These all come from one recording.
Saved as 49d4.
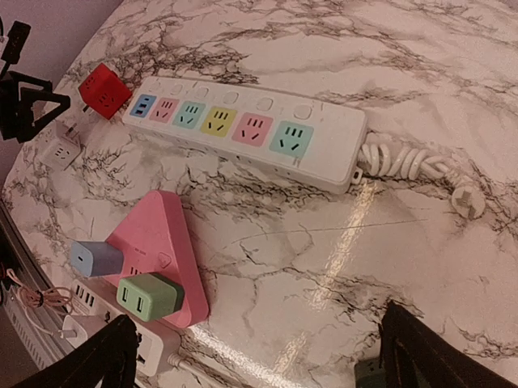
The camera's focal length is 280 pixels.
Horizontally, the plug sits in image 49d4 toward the left.
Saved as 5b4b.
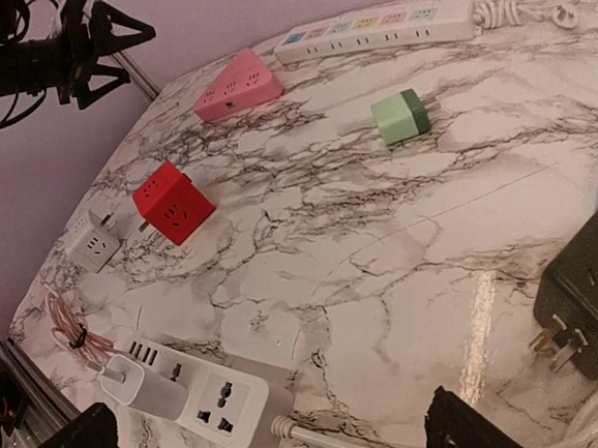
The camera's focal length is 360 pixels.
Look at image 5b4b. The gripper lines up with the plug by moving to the right.
